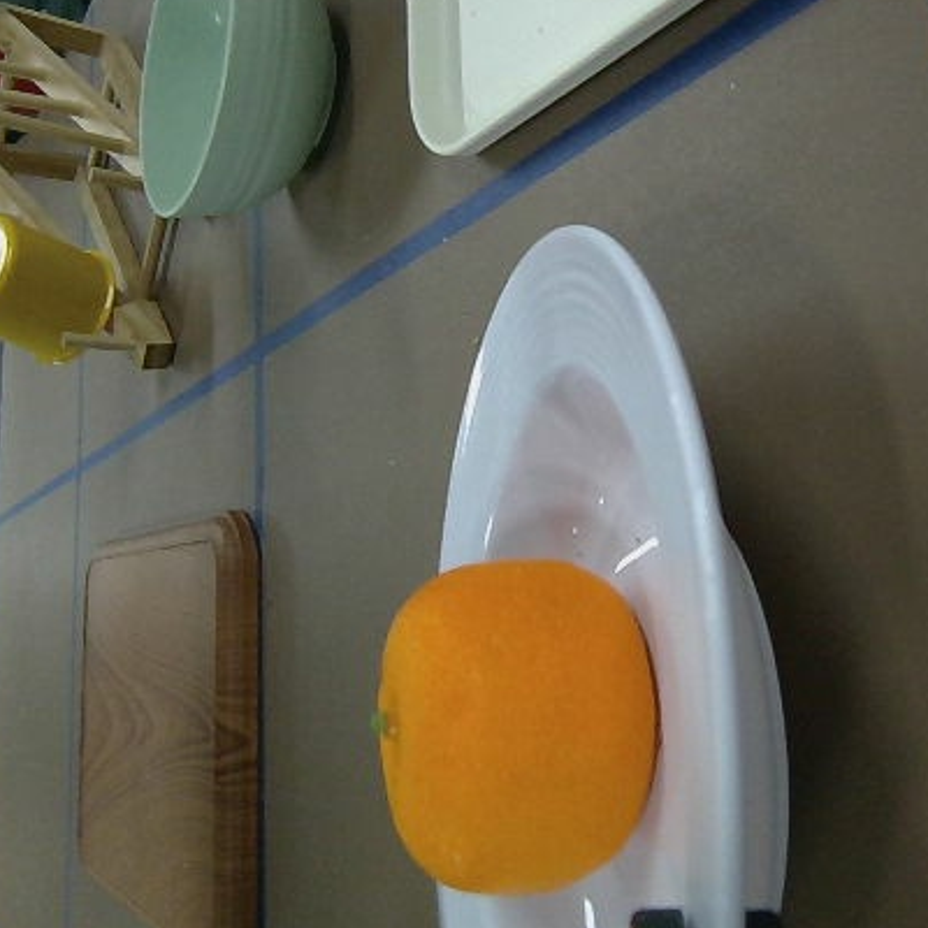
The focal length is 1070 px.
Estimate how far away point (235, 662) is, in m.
0.504
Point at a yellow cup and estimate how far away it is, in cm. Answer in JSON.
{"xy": [19, 286], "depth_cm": 61.1}
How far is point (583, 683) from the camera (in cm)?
21.2
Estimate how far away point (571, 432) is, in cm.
26.3
